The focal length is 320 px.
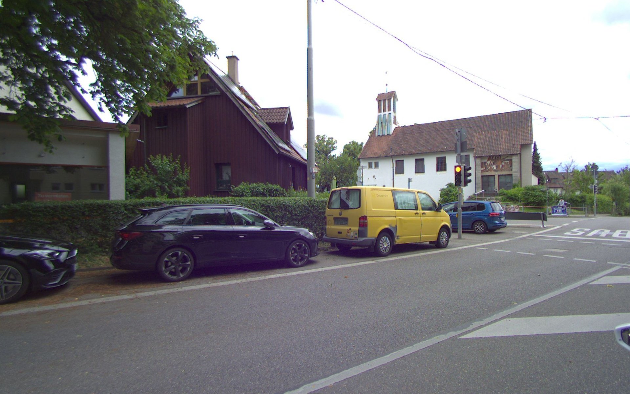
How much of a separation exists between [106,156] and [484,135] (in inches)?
1896

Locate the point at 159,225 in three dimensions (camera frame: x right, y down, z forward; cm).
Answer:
(-296, 48, 606)

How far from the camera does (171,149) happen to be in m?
15.5

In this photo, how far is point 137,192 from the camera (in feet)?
46.1

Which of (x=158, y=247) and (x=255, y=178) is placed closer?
(x=158, y=247)

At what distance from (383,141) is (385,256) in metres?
50.0

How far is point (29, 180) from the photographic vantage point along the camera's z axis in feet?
48.5

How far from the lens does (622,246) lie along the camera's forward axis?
10446 millimetres

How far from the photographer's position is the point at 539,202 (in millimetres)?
34815

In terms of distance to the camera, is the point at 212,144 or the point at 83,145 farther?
the point at 212,144

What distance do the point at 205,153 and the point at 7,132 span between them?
24.4ft

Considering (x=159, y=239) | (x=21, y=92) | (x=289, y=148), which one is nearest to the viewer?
(x=159, y=239)

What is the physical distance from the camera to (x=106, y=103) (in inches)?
292

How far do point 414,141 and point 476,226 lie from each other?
127ft

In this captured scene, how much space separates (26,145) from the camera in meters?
11.1

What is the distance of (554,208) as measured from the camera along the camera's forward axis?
31.3 meters

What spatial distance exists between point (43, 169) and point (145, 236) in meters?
13.3

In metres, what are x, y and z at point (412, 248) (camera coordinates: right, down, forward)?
(3.03, 1.50, 10.23)

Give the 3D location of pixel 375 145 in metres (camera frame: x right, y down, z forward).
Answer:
(10.10, -9.09, 56.43)

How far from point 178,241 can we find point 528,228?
664 inches

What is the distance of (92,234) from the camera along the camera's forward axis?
25.4 ft

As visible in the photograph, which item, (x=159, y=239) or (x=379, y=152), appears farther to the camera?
(x=379, y=152)

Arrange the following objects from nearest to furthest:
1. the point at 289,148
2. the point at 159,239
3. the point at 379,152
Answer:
the point at 159,239
the point at 289,148
the point at 379,152
